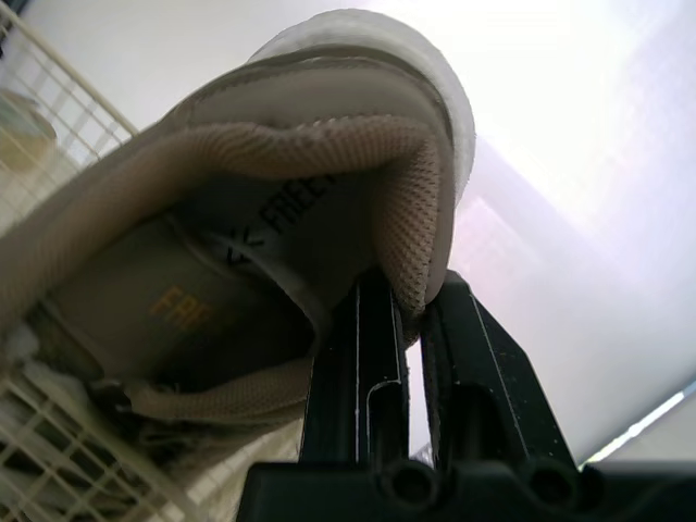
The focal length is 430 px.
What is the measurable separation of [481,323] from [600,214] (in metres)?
0.620

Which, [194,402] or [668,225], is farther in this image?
[668,225]

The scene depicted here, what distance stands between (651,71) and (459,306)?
24.87 inches

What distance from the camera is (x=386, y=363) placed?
2.65 inches

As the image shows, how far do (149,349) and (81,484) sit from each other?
0.064 m

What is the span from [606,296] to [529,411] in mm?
668

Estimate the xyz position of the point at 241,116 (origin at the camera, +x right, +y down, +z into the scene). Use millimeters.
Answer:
(-17, -23, 67)

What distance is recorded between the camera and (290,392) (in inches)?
3.86

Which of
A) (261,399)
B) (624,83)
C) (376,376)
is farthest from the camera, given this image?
(624,83)

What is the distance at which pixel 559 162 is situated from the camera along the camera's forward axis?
22.75 inches

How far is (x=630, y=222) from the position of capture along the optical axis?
59.0cm

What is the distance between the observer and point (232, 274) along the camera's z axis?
11.2 cm

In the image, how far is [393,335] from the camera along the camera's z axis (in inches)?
2.79

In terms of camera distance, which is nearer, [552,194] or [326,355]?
[326,355]

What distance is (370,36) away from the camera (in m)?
0.089

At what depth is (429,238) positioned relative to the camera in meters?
0.073

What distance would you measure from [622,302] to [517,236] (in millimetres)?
186

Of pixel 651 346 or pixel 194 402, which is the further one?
pixel 651 346

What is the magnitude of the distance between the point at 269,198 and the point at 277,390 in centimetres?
4.6

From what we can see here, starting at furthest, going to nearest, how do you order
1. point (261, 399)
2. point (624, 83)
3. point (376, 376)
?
1. point (624, 83)
2. point (261, 399)
3. point (376, 376)

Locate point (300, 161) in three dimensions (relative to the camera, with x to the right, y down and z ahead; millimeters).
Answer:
(-8, -15, 65)

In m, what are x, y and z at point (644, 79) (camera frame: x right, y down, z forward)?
(0.375, -0.231, 0.533)

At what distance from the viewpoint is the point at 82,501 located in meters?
0.137
